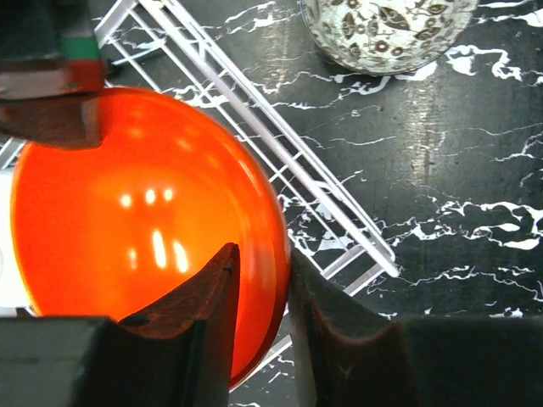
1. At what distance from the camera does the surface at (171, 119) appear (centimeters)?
roughly 13.3 cm
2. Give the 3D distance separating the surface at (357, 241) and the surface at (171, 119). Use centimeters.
roughly 23.3 cm
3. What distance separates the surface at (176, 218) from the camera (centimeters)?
roughly 17.1 cm
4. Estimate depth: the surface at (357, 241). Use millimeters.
roughly 327 mm
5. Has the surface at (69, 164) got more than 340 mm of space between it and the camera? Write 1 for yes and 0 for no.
0
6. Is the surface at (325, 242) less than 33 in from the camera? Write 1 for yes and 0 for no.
1
